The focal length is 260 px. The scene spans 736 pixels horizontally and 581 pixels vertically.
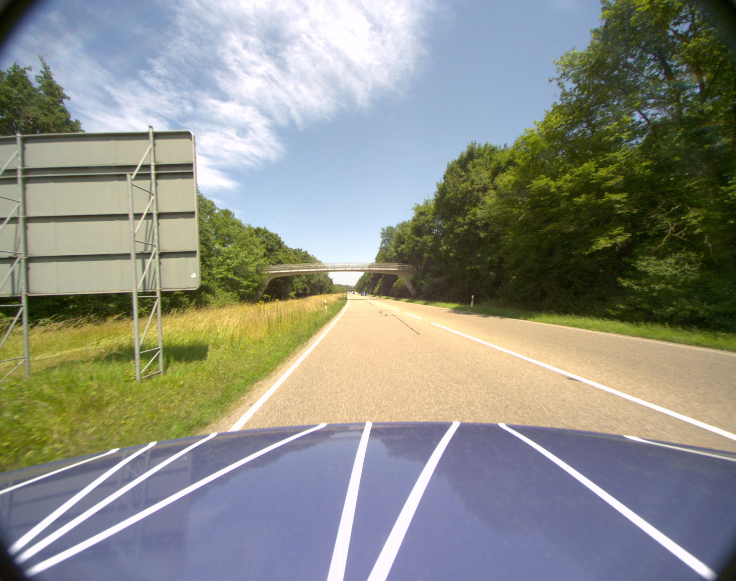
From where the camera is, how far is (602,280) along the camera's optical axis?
13894 mm

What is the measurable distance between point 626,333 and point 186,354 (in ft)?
43.2

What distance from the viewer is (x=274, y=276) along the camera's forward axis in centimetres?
4645

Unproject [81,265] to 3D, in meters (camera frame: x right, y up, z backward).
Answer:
(-5.58, 0.55, -5.01)

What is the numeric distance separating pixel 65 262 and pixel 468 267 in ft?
77.6

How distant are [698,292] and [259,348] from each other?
1497cm

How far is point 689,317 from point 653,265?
2.18 meters

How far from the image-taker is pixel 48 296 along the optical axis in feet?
16.6

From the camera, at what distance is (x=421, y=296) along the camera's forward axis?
43.8m

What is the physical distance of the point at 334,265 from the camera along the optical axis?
47.5 m

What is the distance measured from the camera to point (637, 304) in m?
10.6

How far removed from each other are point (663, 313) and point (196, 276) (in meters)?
14.6

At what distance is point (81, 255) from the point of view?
503 cm

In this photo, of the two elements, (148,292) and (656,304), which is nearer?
(148,292)

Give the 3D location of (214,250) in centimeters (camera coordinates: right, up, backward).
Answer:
(-1813, 500, -3017)

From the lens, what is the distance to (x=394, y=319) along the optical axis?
1457 cm

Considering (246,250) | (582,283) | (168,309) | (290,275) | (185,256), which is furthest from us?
(290,275)

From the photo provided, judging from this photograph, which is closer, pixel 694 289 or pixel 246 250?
pixel 694 289

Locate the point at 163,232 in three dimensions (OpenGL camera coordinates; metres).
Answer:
(-4.01, 1.19, -5.04)

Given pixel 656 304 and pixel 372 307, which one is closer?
pixel 656 304

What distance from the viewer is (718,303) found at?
8.45 metres

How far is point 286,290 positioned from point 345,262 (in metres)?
18.9

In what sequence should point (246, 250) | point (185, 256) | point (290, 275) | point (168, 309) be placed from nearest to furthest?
point (185, 256) < point (168, 309) < point (246, 250) < point (290, 275)
